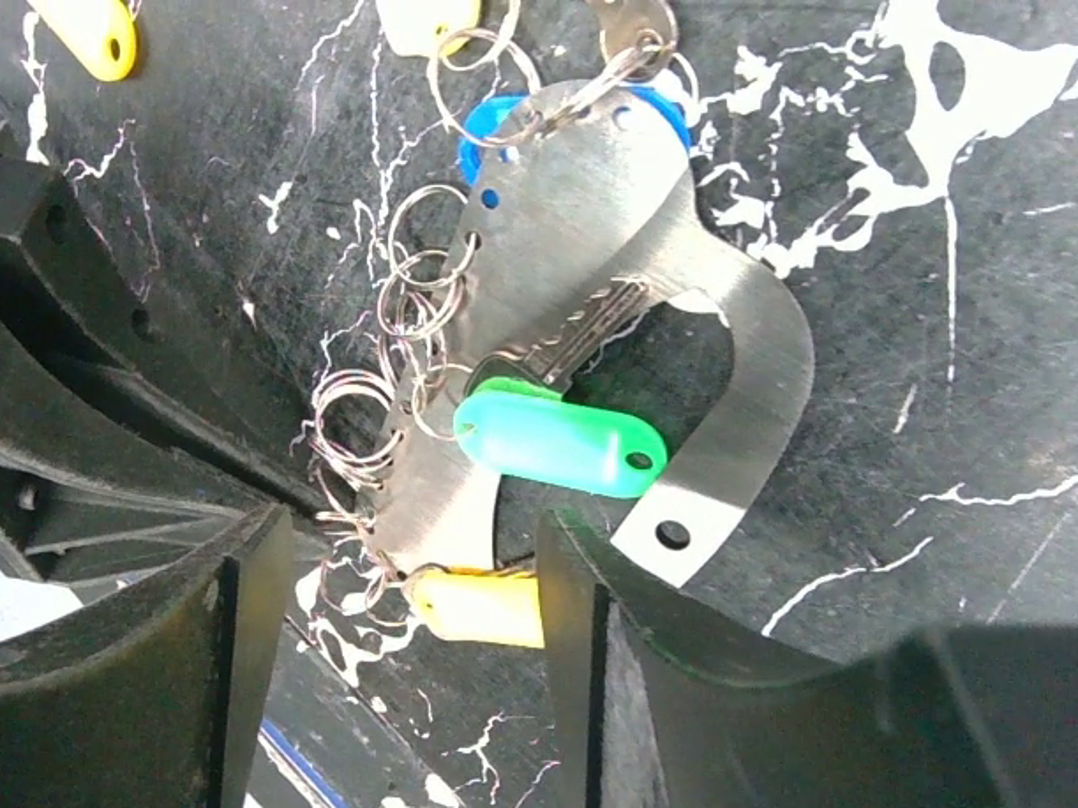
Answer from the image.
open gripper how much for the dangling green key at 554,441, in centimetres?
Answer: 1.9 cm wide.
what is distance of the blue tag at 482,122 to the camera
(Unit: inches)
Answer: The blue tag at 482,122 sits about 6.2 in away.
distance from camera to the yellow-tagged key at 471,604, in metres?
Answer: 0.211 m, roughly.
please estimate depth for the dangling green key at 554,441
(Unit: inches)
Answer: The dangling green key at 554,441 sits about 6.7 in away.
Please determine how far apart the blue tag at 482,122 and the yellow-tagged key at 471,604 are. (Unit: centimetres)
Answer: The distance is about 12.3 cm.
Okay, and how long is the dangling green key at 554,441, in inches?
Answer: 1.9 in end to end.
